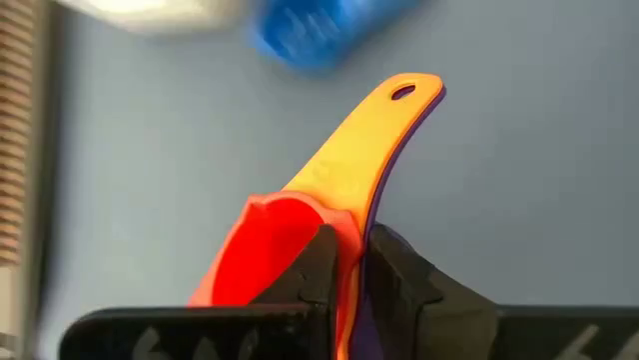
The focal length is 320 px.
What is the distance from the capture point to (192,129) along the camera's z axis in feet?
0.88

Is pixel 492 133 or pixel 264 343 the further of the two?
pixel 492 133

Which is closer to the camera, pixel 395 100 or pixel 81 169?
pixel 395 100

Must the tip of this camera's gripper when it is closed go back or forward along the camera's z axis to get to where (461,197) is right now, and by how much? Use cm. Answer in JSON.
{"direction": "forward", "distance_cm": 9.8}

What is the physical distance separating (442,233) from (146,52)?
289 millimetres

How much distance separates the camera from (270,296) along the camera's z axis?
0.201 ft

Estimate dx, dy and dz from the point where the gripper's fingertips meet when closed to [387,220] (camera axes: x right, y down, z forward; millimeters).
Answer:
(35, 6, 111)

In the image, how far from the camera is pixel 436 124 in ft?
0.70

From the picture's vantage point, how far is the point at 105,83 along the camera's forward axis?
30.0cm

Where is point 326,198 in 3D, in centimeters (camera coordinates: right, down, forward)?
(0.2, 0.5, 10.4)

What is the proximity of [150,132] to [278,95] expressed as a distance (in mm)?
124

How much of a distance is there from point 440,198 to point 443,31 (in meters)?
0.11

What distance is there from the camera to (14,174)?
0.30 m

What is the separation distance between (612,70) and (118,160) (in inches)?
14.57

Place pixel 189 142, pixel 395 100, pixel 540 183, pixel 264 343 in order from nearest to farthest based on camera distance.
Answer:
pixel 264 343, pixel 395 100, pixel 540 183, pixel 189 142

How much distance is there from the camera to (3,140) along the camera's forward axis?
0.973 feet

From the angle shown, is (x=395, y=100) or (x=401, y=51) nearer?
(x=395, y=100)

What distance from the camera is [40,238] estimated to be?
0.31 meters

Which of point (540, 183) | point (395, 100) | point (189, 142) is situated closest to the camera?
point (395, 100)

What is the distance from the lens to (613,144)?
185 millimetres

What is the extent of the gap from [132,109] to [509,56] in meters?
0.30

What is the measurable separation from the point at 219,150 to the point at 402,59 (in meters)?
0.15

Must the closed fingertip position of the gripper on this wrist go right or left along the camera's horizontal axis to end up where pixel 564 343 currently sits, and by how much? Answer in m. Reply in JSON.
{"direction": "right", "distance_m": 0.017}

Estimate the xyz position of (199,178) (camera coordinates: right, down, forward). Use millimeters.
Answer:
(-100, -4, 263)

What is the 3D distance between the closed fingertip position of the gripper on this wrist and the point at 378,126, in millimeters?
40

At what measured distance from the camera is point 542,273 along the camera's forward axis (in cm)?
19.4

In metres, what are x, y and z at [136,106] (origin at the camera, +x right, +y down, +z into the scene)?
(-0.166, -0.068, 0.287)
